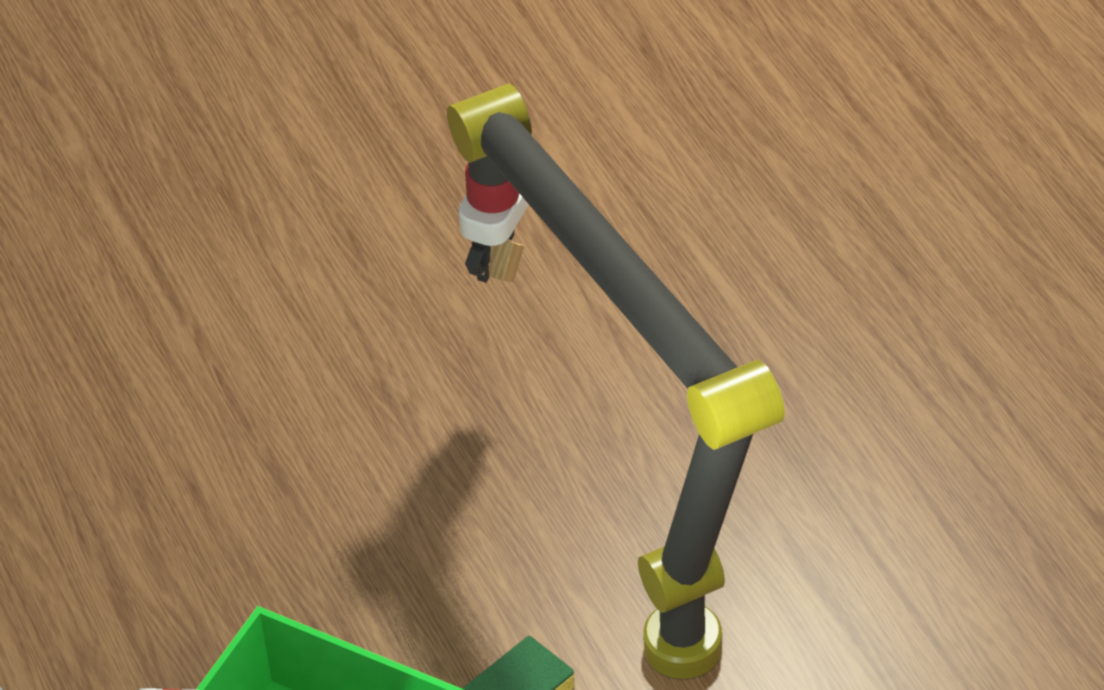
The actual distance between the point at [491, 678] and the point at [202, 536] is close to 0.4 m.
The point at [500, 137] has a depth from the camera of 3.4 m.
Measured point to point, the point at [500, 137] and the point at [700, 601] are 0.5 m apart.
In this image, the depth of the point at [148, 470] is roughly 3.7 m.
The estimated distance from the point at [148, 470] to the point at [350, 681] is 0.4 m.
The camera is separated from the point at [491, 678] by 3.4 m.
